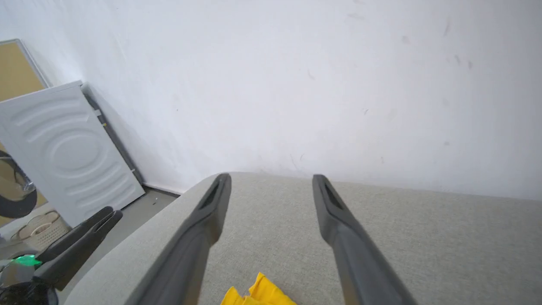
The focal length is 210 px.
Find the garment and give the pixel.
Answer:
(259,296)

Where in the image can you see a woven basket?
[37,233]

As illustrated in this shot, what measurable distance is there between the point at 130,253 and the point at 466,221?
1.887 feet

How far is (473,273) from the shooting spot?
22.4 centimetres

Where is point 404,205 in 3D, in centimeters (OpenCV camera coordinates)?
(21.3, 8.5, 33.5)

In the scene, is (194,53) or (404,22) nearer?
(404,22)

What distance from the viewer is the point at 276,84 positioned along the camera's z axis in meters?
0.599

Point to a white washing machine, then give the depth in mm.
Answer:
(65, 149), 1146 mm

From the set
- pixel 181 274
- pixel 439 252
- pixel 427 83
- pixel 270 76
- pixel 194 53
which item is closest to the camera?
pixel 181 274

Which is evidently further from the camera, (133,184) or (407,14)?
(133,184)

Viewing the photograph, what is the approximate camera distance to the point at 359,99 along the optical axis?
49.4cm

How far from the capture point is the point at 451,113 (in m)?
0.405

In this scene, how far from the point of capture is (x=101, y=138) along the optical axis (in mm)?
1299

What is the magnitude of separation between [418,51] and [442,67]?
0.169 ft

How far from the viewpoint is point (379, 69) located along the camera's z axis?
0.435 m

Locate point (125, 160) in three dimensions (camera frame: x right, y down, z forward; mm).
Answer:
(-982, 54, 1426)

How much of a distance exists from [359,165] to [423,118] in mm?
196

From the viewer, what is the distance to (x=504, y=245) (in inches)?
9.44

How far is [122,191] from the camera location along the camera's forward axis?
1.418m

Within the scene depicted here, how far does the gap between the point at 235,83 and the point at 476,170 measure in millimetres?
637
